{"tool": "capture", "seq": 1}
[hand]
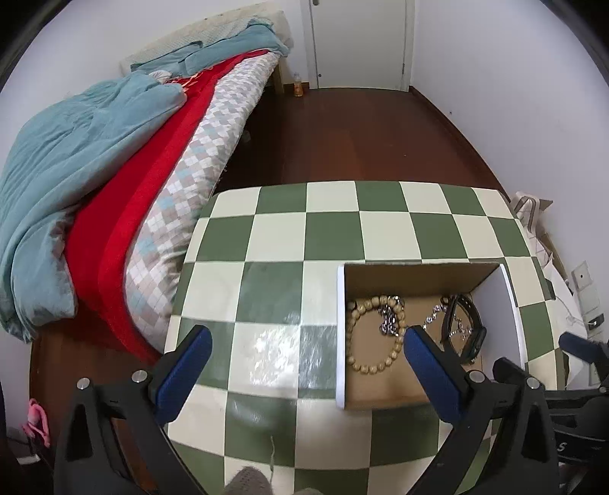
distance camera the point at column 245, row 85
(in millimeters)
731
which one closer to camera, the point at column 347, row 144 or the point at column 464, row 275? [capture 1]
point at column 464, row 275
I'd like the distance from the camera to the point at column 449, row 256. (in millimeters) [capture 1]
274
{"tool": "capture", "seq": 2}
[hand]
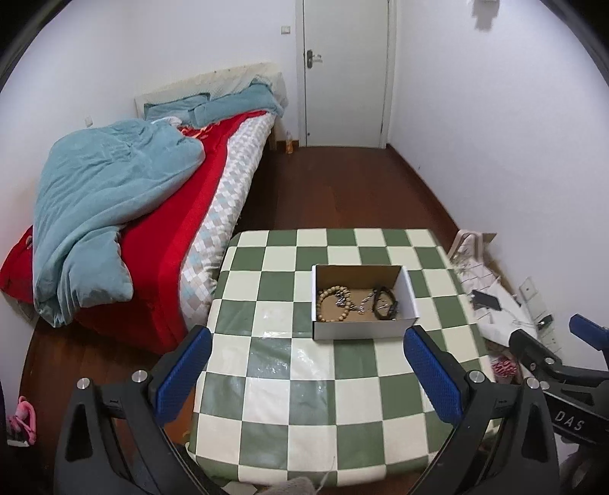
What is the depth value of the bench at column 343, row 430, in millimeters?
292
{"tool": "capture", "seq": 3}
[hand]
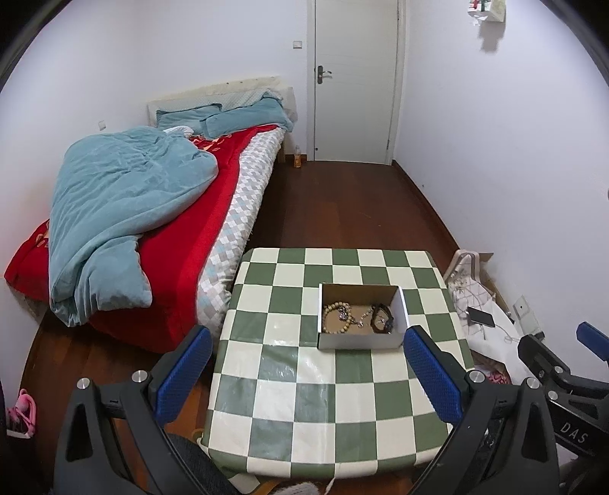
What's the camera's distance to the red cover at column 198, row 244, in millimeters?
619
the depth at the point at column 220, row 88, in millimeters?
1728
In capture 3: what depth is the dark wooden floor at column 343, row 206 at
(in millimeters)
1704
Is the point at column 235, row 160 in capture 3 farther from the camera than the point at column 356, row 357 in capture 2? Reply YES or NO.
YES.
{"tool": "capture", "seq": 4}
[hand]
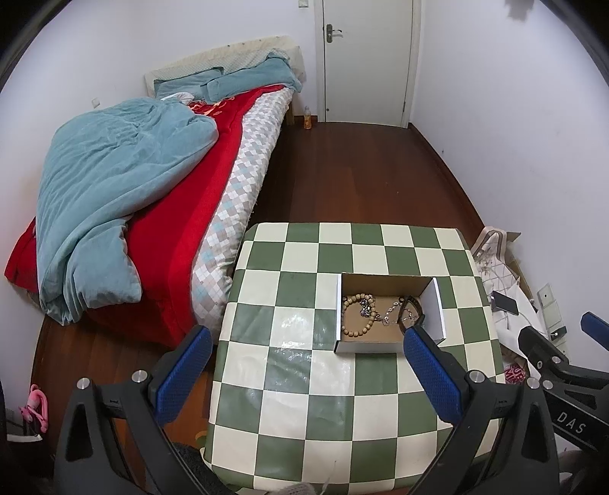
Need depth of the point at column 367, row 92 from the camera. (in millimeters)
1760
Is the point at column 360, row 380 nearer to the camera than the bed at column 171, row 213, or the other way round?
point at column 360, row 380
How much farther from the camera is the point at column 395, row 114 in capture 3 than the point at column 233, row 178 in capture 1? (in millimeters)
856
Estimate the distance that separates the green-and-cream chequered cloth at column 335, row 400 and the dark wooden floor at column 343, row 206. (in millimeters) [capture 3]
1494
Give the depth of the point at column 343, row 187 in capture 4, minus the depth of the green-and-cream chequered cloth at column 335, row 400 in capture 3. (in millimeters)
1006
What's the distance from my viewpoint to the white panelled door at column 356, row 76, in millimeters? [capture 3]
1705
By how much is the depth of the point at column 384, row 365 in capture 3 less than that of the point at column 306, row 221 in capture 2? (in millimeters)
945
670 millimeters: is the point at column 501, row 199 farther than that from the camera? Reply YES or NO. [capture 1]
NO.
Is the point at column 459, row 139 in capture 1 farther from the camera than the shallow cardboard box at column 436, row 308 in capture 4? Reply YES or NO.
YES.
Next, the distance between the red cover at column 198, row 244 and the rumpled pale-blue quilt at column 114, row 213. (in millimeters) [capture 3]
301
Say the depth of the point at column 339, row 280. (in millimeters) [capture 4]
385
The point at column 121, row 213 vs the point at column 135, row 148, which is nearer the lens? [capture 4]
point at column 121, row 213
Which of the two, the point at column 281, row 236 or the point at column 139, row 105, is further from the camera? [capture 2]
point at column 139, row 105
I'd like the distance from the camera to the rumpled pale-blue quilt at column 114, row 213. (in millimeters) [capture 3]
518
